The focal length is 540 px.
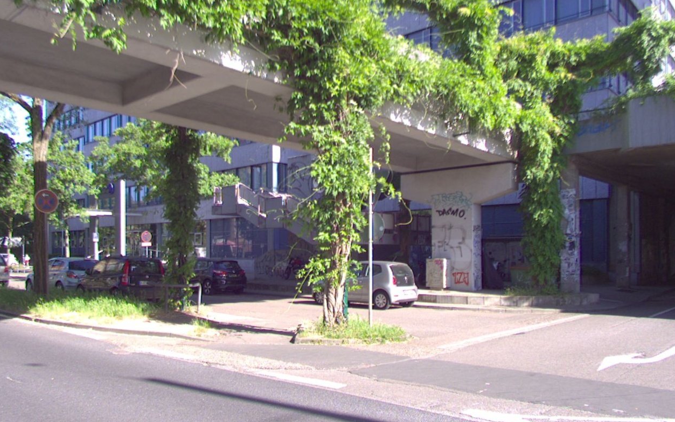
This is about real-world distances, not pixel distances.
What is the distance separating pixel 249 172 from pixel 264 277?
14.2 meters

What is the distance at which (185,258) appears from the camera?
13.8 metres

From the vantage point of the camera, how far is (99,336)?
10.1 m

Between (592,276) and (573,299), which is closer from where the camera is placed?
(573,299)

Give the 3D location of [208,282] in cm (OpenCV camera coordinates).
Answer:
(-530, 285, 2151)

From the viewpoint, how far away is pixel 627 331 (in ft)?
41.1

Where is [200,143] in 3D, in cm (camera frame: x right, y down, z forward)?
(-363, -172, 1402)

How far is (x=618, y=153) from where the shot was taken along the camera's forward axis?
18461mm

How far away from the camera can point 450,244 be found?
19.8 metres

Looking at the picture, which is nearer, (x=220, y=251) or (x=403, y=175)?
(x=403, y=175)

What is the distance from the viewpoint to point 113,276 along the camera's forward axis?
15068 millimetres

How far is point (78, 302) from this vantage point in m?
12.8

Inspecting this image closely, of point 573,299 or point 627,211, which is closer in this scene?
point 573,299

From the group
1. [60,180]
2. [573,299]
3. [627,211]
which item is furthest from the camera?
[60,180]

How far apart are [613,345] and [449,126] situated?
7.07 m

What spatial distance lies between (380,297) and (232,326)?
5758 millimetres

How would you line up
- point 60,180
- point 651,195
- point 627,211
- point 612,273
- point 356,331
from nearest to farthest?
point 356,331 → point 627,211 → point 612,273 → point 651,195 → point 60,180

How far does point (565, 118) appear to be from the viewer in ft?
61.8

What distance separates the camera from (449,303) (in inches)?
699

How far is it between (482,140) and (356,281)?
8.46 meters

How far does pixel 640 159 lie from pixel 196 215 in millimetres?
16162

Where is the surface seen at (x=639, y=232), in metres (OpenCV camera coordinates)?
(14.83, 1.06, 28.00)

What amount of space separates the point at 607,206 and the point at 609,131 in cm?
1146
